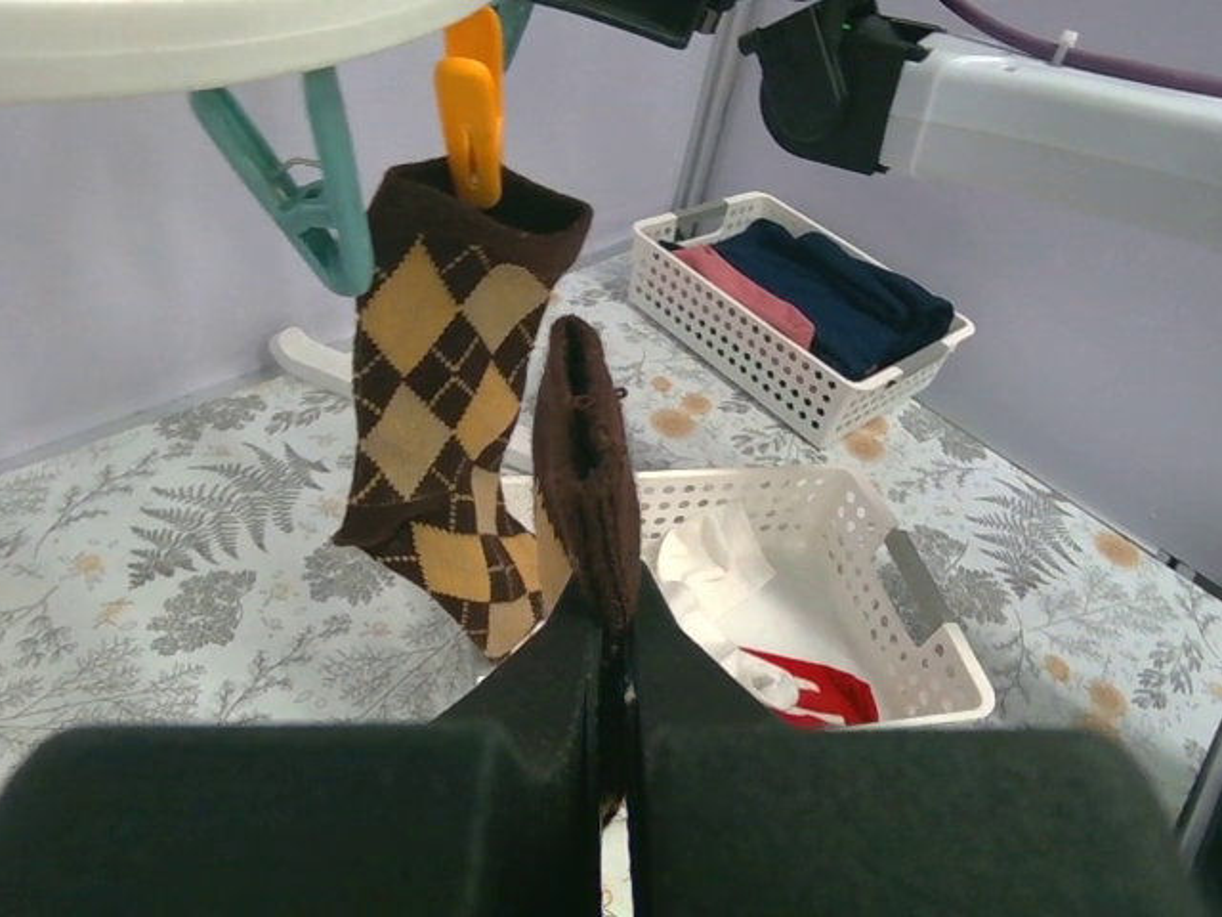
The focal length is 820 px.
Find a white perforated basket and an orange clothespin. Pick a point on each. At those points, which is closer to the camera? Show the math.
White perforated basket: pixel (814, 400), depth ≈ 72.8 cm
Orange clothespin: pixel (472, 65), depth ≈ 21.0 cm
Compare the depths: 21.0 < 72.8
Closer to the camera: orange clothespin
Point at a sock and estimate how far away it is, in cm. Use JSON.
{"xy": [472, 262], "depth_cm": 26.4}
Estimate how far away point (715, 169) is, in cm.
99.2
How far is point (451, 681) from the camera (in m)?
0.517
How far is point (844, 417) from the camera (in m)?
0.728
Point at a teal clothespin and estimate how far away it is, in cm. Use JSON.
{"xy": [314, 209], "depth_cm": 19.8}
